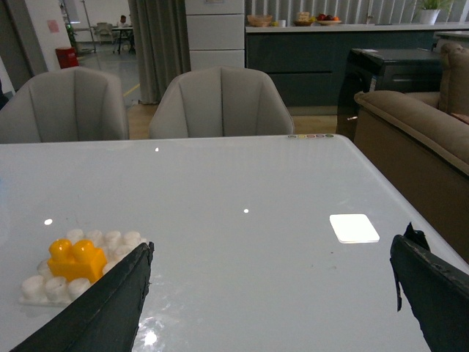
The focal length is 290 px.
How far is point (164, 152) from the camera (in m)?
0.820
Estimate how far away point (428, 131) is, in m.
1.142
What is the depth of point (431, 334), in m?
0.082
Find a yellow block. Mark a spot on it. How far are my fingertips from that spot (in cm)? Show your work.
Where the fingertips would meet: pixel (257, 245), depth ~ 10.0 cm
Yellow block: pixel (73, 258), depth ~ 38.4 cm
Forward = object depth - fingertip depth = 38.4 - 10.0 = 28.4 cm
Right of the fingertips ~ -22.2 cm
Down from the fingertips ~ 8.2 cm
Total distance = sqrt(forward**2 + right**2 + down**2) = sqrt(28.4**2 + (-22.2)**2 + 8.2**2) = 37.0 cm
